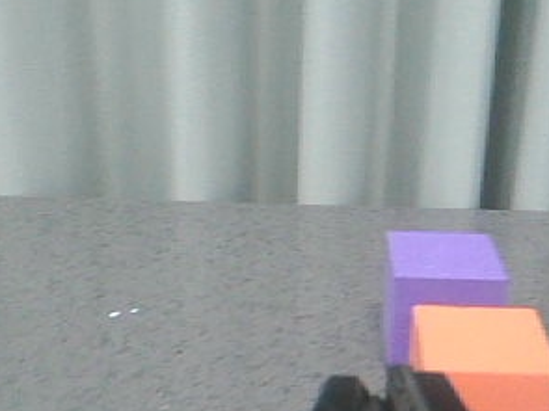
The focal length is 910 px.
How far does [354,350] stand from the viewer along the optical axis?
51.8 centimetres

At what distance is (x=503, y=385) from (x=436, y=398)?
0.958 feet

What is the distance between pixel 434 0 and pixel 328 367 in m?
0.316

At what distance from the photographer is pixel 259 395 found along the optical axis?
0.477 meters

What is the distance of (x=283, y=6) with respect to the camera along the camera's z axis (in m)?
0.693

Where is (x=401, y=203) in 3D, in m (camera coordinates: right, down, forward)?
(0.105, -0.002, 0.749)

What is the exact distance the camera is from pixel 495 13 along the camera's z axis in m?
0.668

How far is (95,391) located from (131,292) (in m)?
0.108

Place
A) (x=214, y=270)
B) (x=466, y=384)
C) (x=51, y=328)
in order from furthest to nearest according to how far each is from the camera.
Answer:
1. (x=214, y=270)
2. (x=51, y=328)
3. (x=466, y=384)

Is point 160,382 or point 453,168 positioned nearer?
point 160,382

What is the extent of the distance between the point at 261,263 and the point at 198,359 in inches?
5.02

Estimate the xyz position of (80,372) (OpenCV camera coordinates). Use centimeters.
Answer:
(-10.1, 8.9, 49.7)

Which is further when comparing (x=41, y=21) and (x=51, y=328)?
(x=41, y=21)

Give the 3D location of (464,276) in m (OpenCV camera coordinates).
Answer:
(0.100, 0.037, 0.474)

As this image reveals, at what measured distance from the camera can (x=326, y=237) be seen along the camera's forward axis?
2.175ft

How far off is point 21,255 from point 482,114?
0.351 m

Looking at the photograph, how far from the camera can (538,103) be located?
27.43 inches

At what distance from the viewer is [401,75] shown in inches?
28.17

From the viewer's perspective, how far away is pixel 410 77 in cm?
71.3

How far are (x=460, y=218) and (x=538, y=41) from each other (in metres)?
0.148

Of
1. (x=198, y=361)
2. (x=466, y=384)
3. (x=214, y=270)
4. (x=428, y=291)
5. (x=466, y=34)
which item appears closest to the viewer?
(x=466, y=384)

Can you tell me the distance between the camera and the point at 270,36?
709 mm
